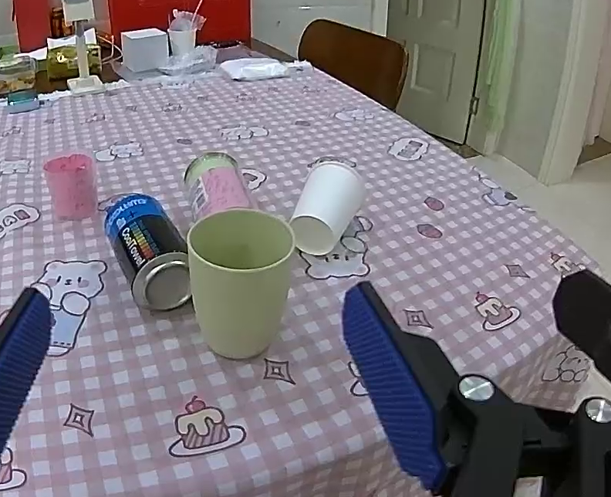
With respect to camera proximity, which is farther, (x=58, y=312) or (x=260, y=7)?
(x=260, y=7)

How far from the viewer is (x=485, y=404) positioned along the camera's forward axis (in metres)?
0.082

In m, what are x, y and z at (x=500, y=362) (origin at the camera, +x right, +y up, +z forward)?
(0.181, -0.107, 0.403)

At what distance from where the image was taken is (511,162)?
2.519m

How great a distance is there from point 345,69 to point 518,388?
961mm

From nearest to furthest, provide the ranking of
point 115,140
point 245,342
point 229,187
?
point 245,342 < point 229,187 < point 115,140

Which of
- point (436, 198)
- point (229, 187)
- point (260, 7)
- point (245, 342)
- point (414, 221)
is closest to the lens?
point (245, 342)

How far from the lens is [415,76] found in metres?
2.616

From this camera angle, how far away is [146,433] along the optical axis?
0.317 metres

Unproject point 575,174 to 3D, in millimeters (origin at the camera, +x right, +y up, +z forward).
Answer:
(1635, 354, 2491)

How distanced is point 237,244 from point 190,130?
1.432 ft

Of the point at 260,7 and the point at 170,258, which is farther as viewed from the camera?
the point at 260,7

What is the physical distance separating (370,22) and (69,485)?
1.859 metres

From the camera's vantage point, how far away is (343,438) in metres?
0.335

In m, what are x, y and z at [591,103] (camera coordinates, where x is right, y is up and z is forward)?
(1.624, 0.688, 2.195)

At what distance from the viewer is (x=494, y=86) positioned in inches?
91.60

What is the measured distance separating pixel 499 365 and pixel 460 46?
7.882ft

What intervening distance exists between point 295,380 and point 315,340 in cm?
4.8

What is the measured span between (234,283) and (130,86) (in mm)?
783

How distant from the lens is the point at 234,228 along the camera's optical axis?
38.0cm

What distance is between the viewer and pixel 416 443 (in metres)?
0.083

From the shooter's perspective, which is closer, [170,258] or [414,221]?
[170,258]

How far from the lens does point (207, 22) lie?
123.7 cm
